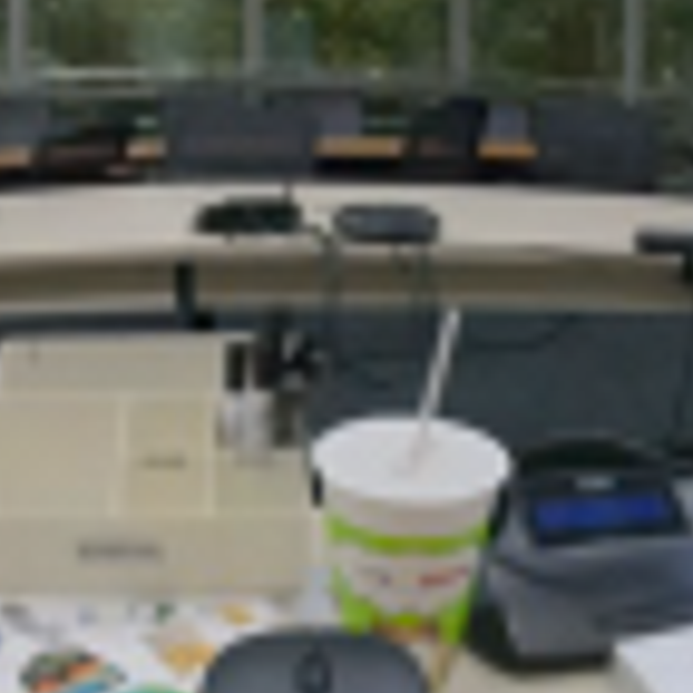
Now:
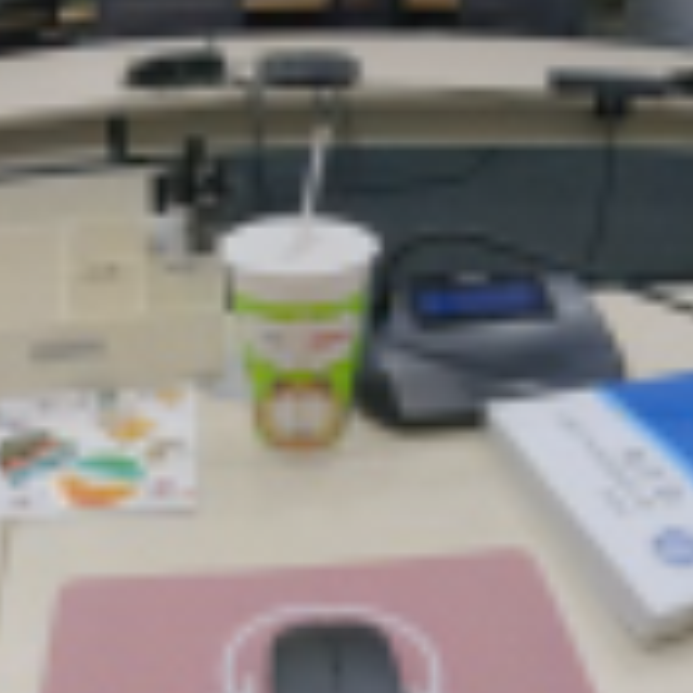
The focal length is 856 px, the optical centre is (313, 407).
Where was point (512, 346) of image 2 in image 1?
[639, 566]
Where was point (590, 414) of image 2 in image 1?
out of view
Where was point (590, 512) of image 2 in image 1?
out of view
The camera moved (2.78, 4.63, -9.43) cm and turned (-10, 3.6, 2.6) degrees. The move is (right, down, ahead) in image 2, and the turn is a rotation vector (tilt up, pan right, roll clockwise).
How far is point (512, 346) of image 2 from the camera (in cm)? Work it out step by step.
Same point in image 1: (639, 566)
Lens distortion: too large to triangulate
Depth ~ 60.2 cm
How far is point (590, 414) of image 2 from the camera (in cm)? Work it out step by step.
Same point in image 1: out of view, so can't triangulate
Depth ~ 54.4 cm
